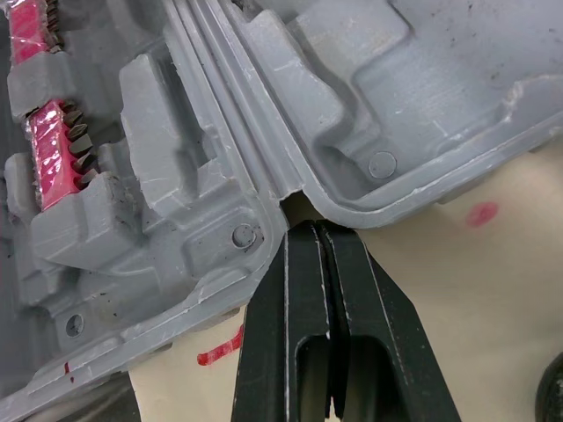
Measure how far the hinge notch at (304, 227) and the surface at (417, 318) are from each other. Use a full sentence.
From the hinge notch at (304, 227) to the surface at (417, 318) it is 4.0 centimetres.
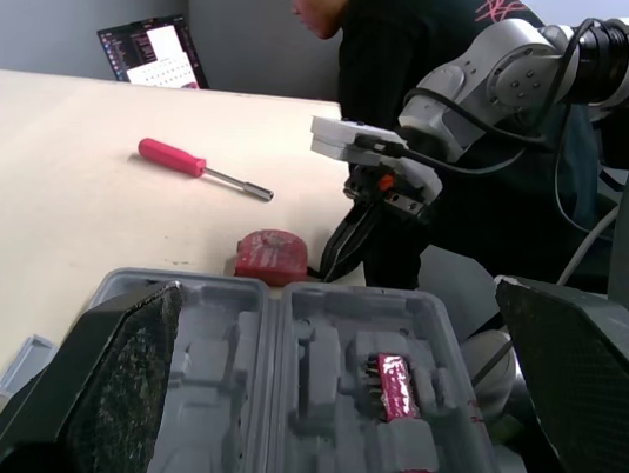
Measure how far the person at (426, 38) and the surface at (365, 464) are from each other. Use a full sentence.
From the person at (426, 38) to the surface at (365, 464) it is 59.0 centimetres.
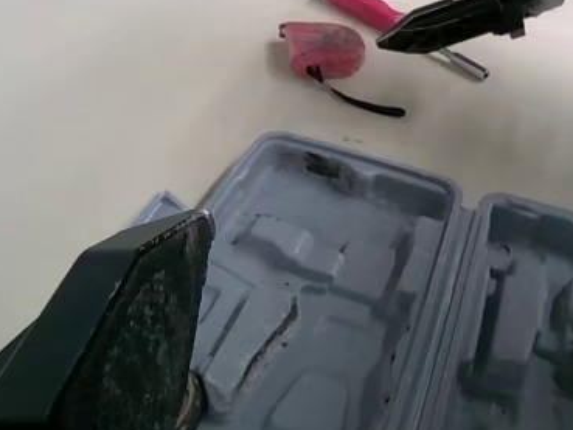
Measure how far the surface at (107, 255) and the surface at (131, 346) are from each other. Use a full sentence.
From the surface at (107, 255) to the surface at (131, 346) it is 1.2 centimetres.
